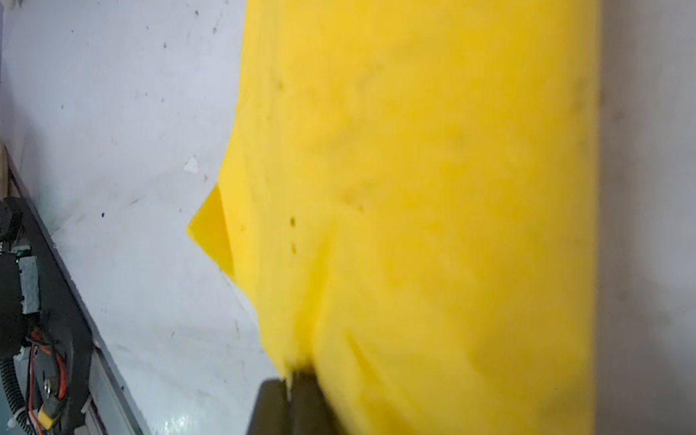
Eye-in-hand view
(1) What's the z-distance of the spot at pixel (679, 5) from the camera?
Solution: approximately 5.4 centimetres
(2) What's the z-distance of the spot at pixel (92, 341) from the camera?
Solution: approximately 22.7 centimetres
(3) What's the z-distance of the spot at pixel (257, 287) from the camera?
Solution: approximately 9.5 centimetres
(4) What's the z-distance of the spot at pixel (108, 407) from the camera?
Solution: approximately 21.5 centimetres
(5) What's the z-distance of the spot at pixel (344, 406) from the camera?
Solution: approximately 7.3 centimetres
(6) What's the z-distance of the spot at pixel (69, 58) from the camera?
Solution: approximately 22.9 centimetres
